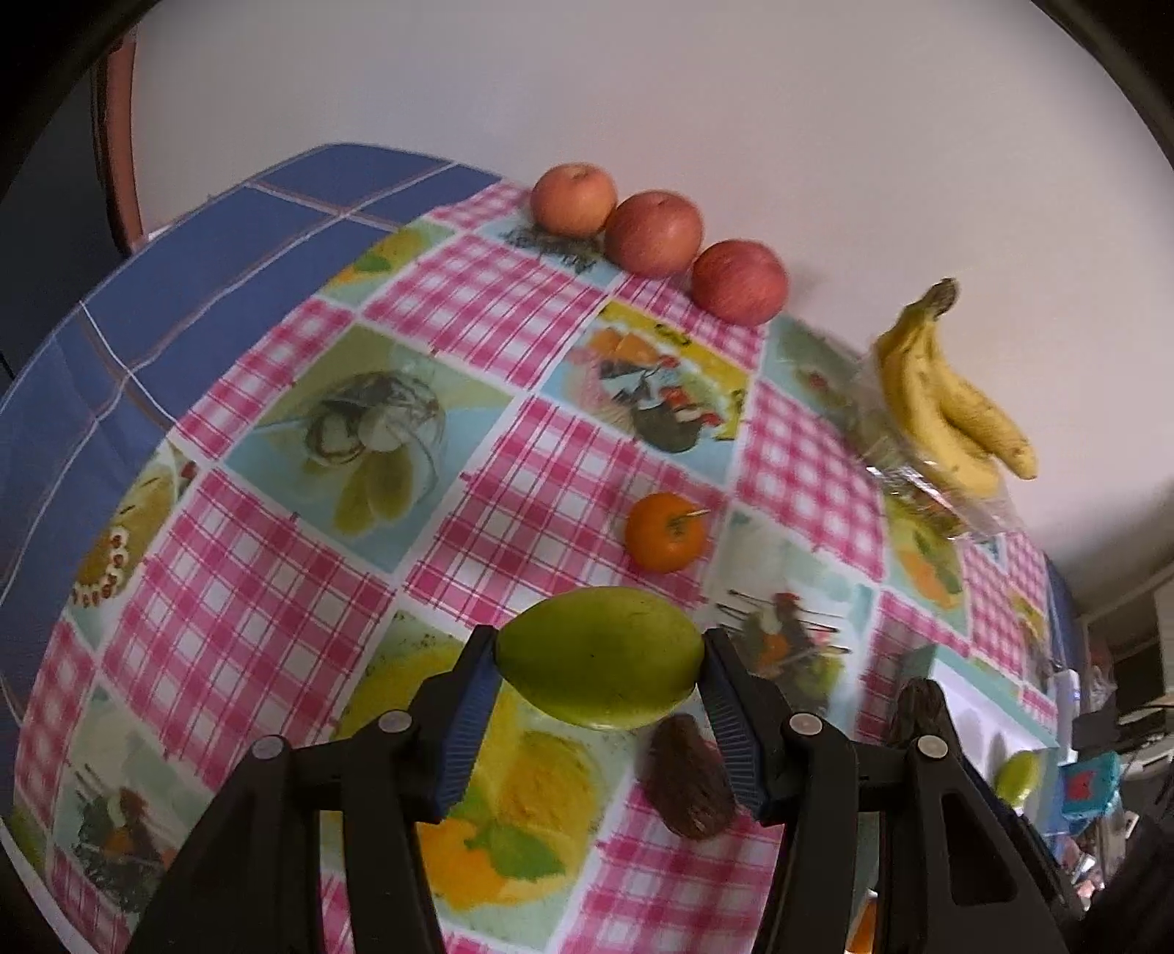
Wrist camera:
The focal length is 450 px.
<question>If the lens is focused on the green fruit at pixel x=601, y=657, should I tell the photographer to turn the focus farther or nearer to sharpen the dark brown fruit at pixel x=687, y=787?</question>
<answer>Farther</answer>
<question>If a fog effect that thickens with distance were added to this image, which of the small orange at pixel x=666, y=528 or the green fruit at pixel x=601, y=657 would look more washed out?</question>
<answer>The small orange</answer>
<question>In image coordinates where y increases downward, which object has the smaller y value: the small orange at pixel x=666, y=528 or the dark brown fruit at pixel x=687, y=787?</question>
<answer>The small orange</answer>
